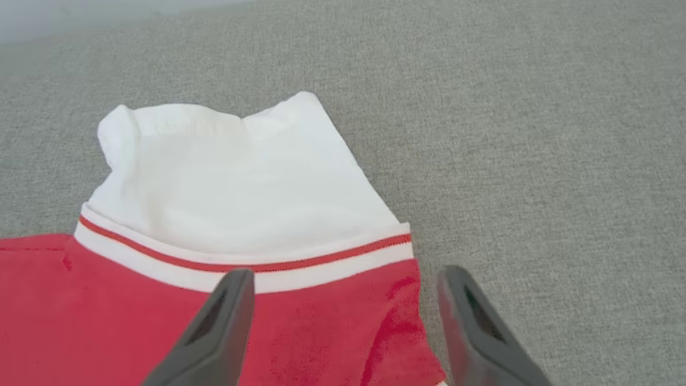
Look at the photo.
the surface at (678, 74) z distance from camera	0.251 m
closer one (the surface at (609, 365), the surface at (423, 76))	the surface at (609, 365)
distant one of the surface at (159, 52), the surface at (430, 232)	the surface at (159, 52)
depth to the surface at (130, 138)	0.219 m
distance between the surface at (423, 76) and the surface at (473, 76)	0.027 m
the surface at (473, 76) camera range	0.263 m
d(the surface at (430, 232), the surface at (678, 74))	0.169 m
